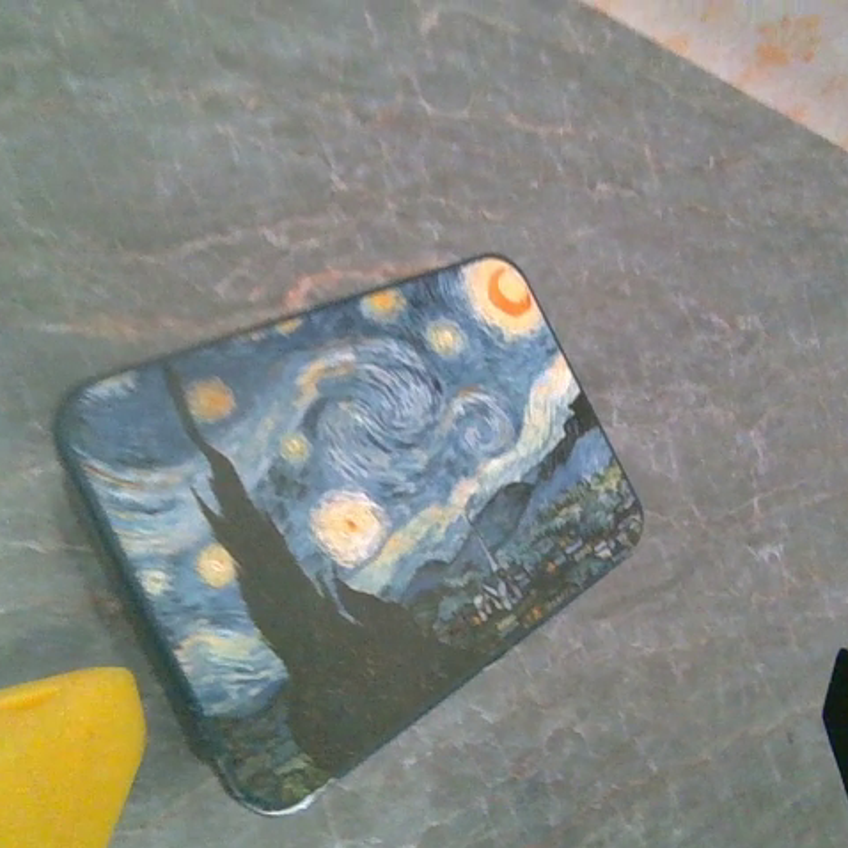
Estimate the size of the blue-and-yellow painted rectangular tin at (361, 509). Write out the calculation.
Real span ≈ 12.6 cm
Edges: (269, 325), (452, 690)
Apparent span = √((452 - 269)² + (690 - 325)²) = 408 px
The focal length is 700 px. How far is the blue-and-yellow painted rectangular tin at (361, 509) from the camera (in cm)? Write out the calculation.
Distance from the camera = focal length · real span / apparent span = 700 · 12.6 / 408 = 21.6 cm
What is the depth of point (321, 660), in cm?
19.8
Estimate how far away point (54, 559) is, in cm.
23.5
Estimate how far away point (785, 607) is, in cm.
41.4
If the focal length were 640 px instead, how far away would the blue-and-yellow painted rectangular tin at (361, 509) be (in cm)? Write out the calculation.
Distance from the camera = focal length · real span / apparent span = 640 · 12.6 / 408 = 19.8 cm
